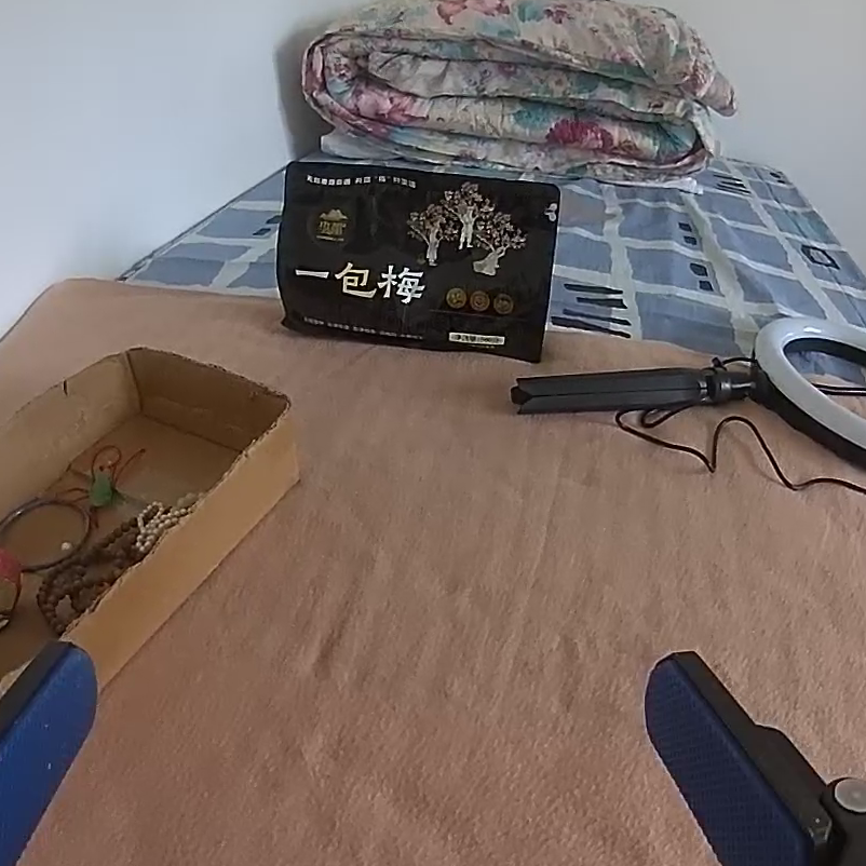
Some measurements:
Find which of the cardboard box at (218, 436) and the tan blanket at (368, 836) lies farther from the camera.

the cardboard box

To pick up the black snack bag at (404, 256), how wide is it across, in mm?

roughly 151 millimeters

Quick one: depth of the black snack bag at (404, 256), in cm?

roughly 54.3 centimeters

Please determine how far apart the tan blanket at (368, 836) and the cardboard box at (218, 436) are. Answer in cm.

roughly 30.1 centimeters

